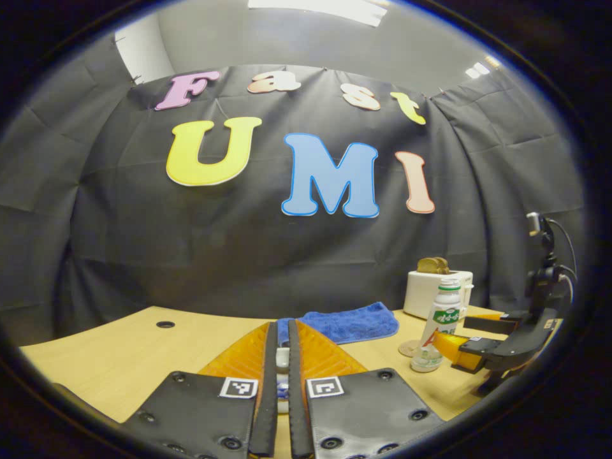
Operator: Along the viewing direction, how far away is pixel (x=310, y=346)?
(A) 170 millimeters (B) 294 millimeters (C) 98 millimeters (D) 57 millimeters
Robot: C
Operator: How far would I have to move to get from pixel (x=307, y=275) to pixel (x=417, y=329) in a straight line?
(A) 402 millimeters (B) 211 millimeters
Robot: A
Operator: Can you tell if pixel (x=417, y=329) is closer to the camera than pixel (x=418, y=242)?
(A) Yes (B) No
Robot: A
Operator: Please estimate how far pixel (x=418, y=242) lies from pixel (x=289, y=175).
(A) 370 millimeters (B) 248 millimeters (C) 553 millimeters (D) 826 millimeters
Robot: C
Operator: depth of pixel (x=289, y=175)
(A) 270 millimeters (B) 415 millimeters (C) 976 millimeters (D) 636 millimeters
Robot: D
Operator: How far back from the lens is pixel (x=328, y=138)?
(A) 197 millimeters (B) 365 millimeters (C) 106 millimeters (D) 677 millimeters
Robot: D
